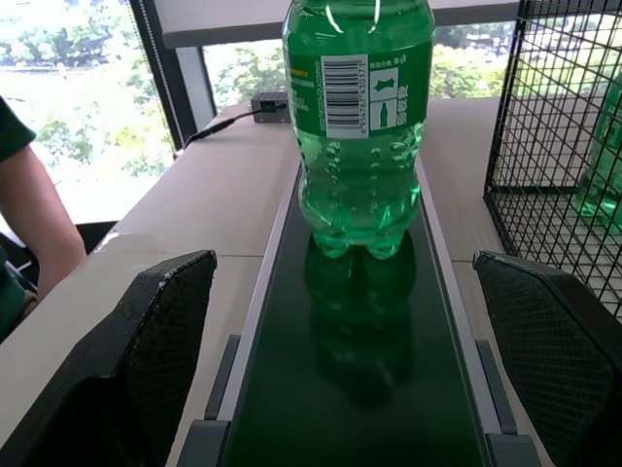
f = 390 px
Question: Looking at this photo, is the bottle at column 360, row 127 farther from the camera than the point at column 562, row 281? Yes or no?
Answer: yes

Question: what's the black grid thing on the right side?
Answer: It's a black wire mesh basket or cage.

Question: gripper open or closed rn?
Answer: Open

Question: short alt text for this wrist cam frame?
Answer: Gripper facing a green plastic bottle

